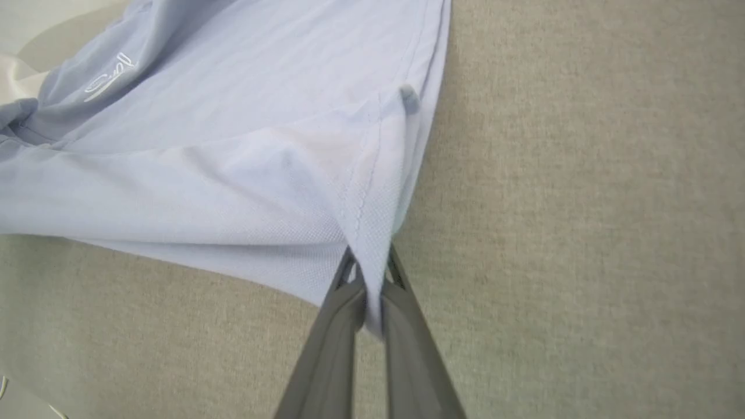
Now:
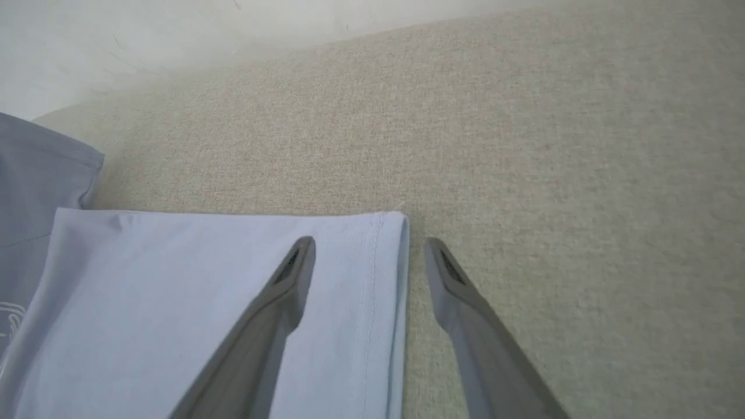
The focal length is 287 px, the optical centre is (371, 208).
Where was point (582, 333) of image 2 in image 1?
[568, 96]
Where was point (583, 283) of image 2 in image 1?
[571, 66]
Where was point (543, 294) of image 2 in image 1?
[539, 74]
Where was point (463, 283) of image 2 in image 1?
on the gripper
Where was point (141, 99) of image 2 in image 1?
out of view
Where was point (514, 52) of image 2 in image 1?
out of view
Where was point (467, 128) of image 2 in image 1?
out of view
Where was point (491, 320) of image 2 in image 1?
on the gripper
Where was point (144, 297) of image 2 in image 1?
[194, 107]
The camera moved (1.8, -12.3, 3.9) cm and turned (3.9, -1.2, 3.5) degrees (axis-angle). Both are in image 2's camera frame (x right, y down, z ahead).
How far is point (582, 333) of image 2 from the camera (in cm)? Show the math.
In image 1: (568, 96)
Lens distortion: small
Without the rotation = (568, 96) rotated by (-3.9, 1.2, -3.5) degrees = (565, 105)
Shift in y = 105 - 333 = -228 px
Pixels from centre = 105 - 208 = -103 px
Depth = (focal length * move down - pixels from centre * move ahead) / shift = (287 * (-12.3) - (-103) * 3.9) / (-228) = (-3530.1 - (-401.7)) / (-228) = -3128.4 / (-228) = 13.7 cm
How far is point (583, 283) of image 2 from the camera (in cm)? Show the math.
In image 1: (571, 66)
Lens distortion: small
Without the rotation = (571, 66) rotated by (-3.9, 1.2, -3.5) degrees = (565, 76)
Shift in y = 76 - 283 = -207 px
Pixels from centre = 76 - 208 = -132 px
Depth = (focal length * move down - pixels from centre * move ahead) / shift = (287 * (-12.3) - (-132) * 3.9) / (-207) = (-3530.1 - (-514.8)) / (-207) = -3015.3 / (-207) = 14.6 cm
